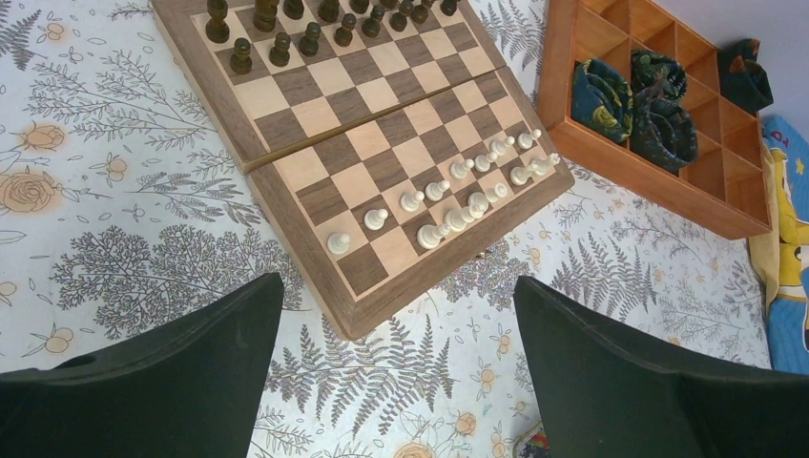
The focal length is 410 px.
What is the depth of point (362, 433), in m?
0.30
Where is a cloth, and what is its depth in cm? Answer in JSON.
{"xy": [602, 93], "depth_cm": 43.1}
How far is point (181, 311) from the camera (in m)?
0.28
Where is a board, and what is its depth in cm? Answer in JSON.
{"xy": [346, 176], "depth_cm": 32.3}
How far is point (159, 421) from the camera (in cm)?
7.4
